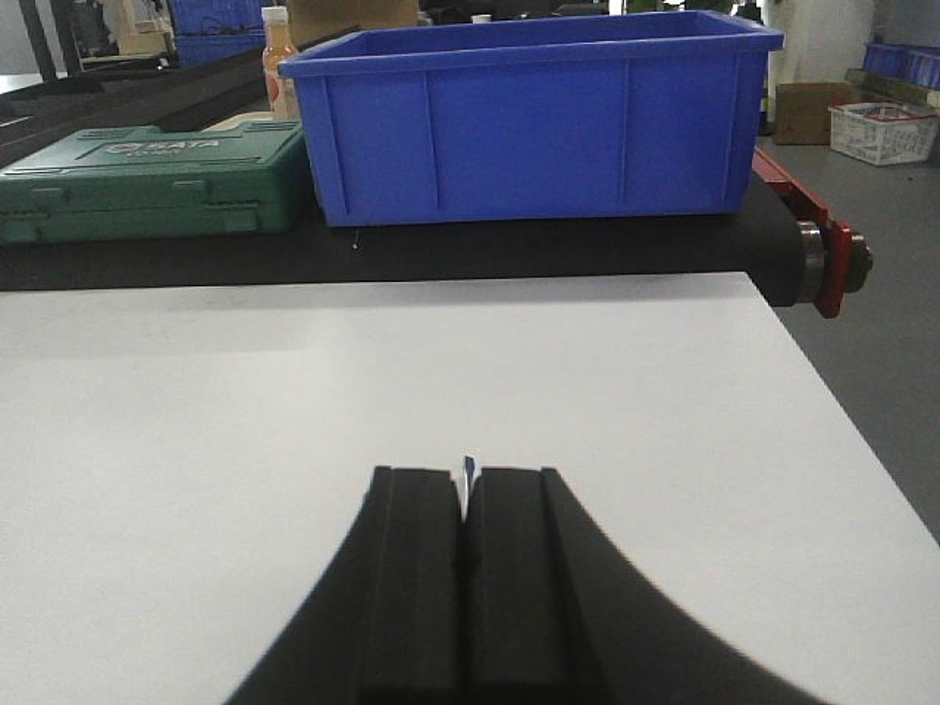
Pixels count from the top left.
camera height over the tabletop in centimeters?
The camera is at 28.9 cm.
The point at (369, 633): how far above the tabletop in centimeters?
It's 22.6 cm up.
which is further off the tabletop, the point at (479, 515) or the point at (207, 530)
The point at (479, 515) is higher.
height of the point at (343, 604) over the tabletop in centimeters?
Its height is 22.5 cm.
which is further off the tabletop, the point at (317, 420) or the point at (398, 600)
The point at (398, 600) is higher.
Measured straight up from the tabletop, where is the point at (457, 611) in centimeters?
Its height is 22.4 cm.
